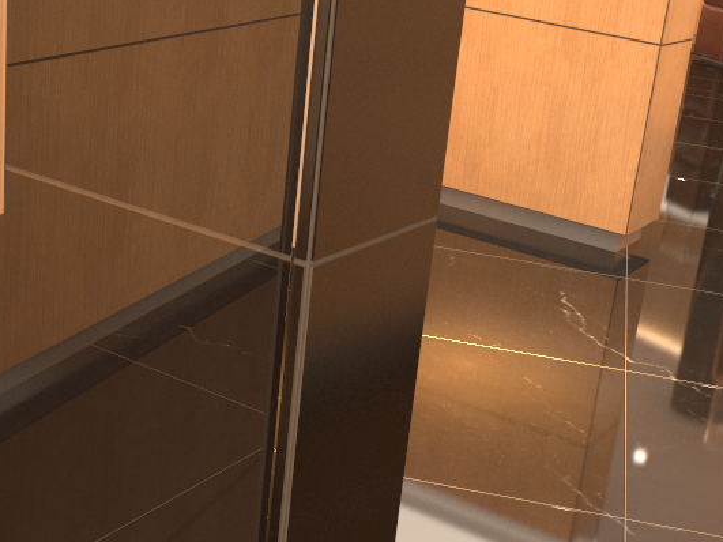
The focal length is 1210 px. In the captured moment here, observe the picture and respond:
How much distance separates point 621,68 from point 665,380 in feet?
5.27

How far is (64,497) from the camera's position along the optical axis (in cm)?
143

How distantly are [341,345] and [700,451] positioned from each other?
1.84 m

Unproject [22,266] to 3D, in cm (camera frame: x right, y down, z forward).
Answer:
(-34, 0, 125)

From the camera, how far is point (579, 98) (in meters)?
5.15

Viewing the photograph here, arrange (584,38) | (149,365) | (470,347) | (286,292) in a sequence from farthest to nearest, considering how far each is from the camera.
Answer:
(584,38)
(470,347)
(286,292)
(149,365)

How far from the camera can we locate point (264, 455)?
1963mm

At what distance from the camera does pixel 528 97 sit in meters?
5.28

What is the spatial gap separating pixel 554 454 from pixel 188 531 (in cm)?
183

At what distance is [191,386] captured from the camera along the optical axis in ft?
5.46

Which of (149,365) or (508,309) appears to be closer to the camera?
(149,365)

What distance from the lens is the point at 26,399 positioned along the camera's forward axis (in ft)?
4.30

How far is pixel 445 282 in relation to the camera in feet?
15.3

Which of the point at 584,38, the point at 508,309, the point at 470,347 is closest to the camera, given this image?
the point at 470,347

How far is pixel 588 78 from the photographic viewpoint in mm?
5109

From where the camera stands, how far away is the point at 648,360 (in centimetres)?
413

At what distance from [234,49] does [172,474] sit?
1.90ft

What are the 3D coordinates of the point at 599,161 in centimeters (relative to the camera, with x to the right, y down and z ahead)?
(103, -47, 517)

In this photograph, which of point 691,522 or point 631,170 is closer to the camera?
point 691,522

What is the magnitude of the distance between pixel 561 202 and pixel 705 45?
22.7 ft

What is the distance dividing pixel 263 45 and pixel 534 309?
2.99 metres

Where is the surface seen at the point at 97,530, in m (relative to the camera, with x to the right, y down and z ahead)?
(-0.32, 0.32, 1.51)

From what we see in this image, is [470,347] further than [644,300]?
No
